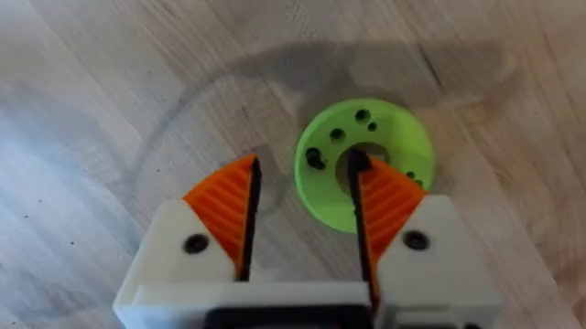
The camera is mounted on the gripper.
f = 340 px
Q: Is the spot at [506, 59] in excess of 500 millimeters from the lens? True or false?
A: False
Q: Please report the distance between the lens and the spot at [92, 167]. [millimetres]
A: 231 millimeters
Q: what depth is the spot at [29, 91] at
[millimetres]
A: 221 millimeters
Q: Taking depth into account, what's the distance between the spot at [506, 59] and the spot at [92, 167] (millimetres)?
A: 288 millimeters
Q: Along the viewing direction, how far away is the spot at [286, 94] (millimetres)?
A: 222 millimeters
Q: What's the camera depth reading for the spot at [61, 26] (millimetres)?
A: 213 millimeters
Q: How far do you reckon the spot at [286, 94] is from the spot at [61, 26] (millimetres)?
A: 149 millimeters
Q: The spot at [232, 126] — depth (millimetres)?
A: 226 millimeters
